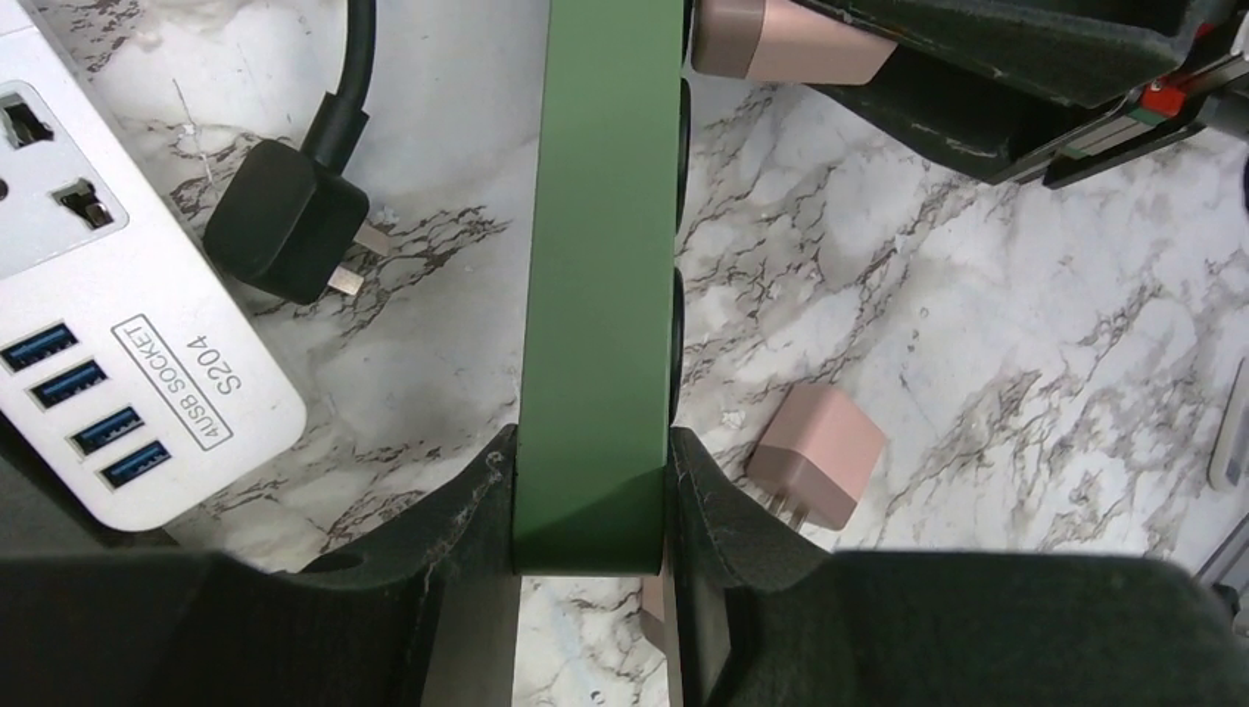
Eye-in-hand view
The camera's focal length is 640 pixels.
**Question:** If a cursor that belongs on the loose pink plug at <816, 454> sat on the green strip at <604, 265> instead, which way would it be off, left or right?
**Answer:** left

**Question:** To stack the green strip at <604, 265> on top of the white USB socket block at <103, 280>, which way across the picture must the green strip at <604, 265> be moved, left or right?
**Answer:** left

**Question:** After rotating the image a quarter turn to the right, would the loose pink plug at <816, 454> sit below or above the loose black plug at <287, 221>?
**Answer:** below

**Question:** For someone facing the lens head-on, which arm, right or left, would have to reach across their body to touch the white USB socket block at <103, 280>?
**Answer:** left

